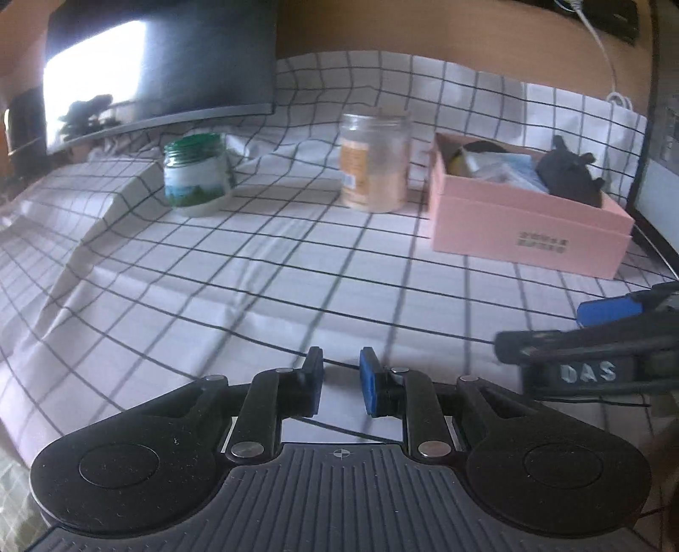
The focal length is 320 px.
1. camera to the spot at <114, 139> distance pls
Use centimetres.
48.5
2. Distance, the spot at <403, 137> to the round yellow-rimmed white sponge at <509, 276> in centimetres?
round yellow-rimmed white sponge not found
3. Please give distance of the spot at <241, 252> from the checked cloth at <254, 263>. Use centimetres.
2.3
